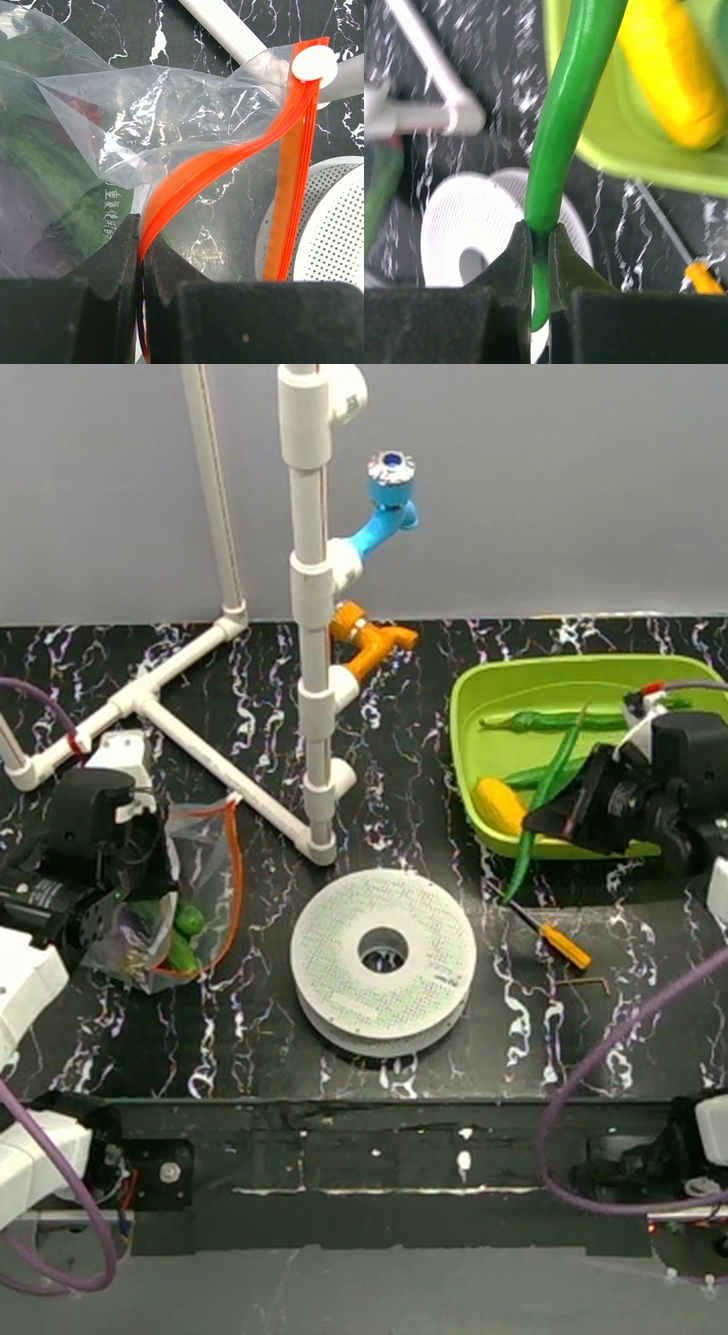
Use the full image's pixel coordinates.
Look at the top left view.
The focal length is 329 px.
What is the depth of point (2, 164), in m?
0.276
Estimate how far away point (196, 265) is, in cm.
30.5
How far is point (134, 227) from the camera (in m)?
0.125
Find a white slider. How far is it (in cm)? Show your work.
Pixel: (315, 63)
Endpoints: (295, 57), (337, 71)
Size in the image = √((337 − 295)² + (71 − 57)²) = 44 px
True size ≈ 1.7 cm
Distance = focal length × true size ÷ size in the image = 329 × 1.7 ÷ 44 = 12.7 cm
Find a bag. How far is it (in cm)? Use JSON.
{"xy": [57, 144], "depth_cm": 26.9}
